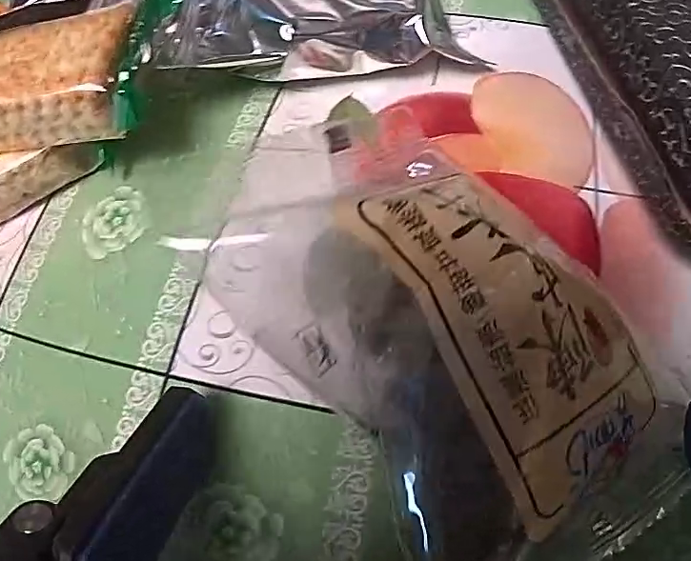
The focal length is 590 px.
Prompt: What's the length of the vector from pixel (351, 464) to pixel (13, 43)?
A) 0.14 m
B) 0.08 m
Response: A

Prompt: Let me check the distance from pixel (489, 316) to pixel (196, 103).
A) 0.08 m
B) 0.12 m
C) 0.19 m
Response: B

Prompt: Estimate the camera's range to pixel (351, 464).
A) 0.12 m
B) 0.02 m
C) 0.01 m
D) 0.05 m
Response: A

Prompt: Can you tell me whether pixel (489, 316) or pixel (13, 43) is closer to the camera?
A) pixel (13, 43)
B) pixel (489, 316)
Response: B

Prompt: What's the depth of pixel (196, 103) in this frame?
A) 1.01 m
B) 0.56 m
C) 0.31 m
D) 0.17 m
Response: D

